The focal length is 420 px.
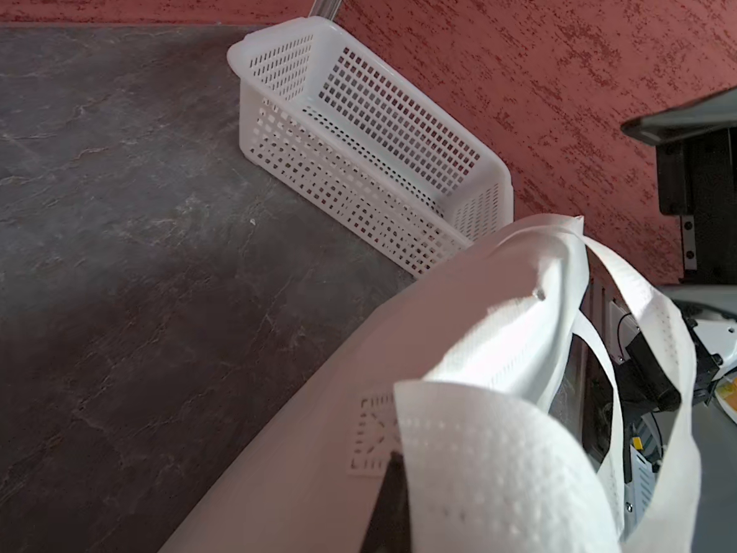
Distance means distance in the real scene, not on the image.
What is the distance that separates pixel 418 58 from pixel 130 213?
0.614 m

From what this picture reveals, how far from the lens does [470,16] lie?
703 mm

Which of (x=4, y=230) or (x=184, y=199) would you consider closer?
(x=4, y=230)

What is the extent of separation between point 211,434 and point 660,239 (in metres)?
0.782

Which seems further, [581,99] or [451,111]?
[451,111]

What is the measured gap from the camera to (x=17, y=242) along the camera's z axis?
320 mm

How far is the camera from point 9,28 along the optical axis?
422 mm

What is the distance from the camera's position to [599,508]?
64mm

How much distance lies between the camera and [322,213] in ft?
1.629

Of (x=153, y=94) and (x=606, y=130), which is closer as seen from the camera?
(x=153, y=94)

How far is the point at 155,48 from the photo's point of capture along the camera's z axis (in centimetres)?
51.6

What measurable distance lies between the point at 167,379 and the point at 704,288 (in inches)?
13.78

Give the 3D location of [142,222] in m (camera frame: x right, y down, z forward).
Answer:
(-0.187, -0.045, 0.377)

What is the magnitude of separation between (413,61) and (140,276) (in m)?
0.650

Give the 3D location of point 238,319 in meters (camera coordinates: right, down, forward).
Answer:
(-0.106, 0.032, 0.370)

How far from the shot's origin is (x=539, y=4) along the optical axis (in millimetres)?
644

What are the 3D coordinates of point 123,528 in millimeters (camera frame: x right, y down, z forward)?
(-132, 128, 263)

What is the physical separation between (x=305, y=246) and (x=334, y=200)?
0.194 feet

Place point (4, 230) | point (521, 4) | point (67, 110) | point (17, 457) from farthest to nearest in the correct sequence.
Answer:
point (521, 4) > point (67, 110) > point (4, 230) > point (17, 457)

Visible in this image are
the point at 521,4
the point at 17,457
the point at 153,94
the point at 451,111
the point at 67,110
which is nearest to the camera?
the point at 17,457

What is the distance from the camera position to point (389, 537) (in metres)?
0.073

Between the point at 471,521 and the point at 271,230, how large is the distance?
40.7cm

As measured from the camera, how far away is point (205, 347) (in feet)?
1.125
